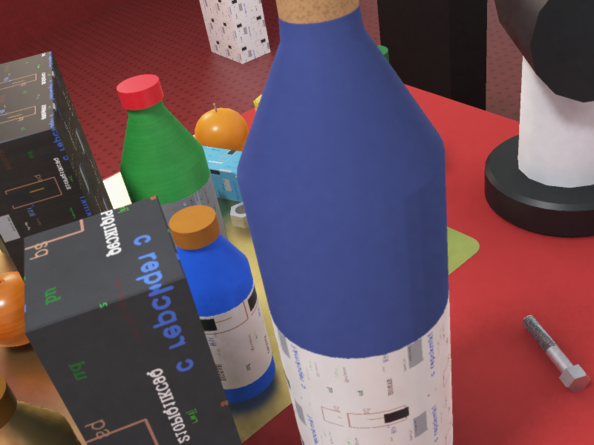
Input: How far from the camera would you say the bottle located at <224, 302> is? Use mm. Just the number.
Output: 420
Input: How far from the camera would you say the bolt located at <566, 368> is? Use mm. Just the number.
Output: 434
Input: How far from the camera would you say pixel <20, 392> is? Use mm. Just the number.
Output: 515
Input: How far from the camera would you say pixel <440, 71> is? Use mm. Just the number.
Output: 1872
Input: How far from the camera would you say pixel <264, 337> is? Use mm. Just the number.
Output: 465
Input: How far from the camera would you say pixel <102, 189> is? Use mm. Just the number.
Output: 566
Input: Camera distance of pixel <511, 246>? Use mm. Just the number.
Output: 566
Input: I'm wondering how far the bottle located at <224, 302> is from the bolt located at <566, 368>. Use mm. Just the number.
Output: 231
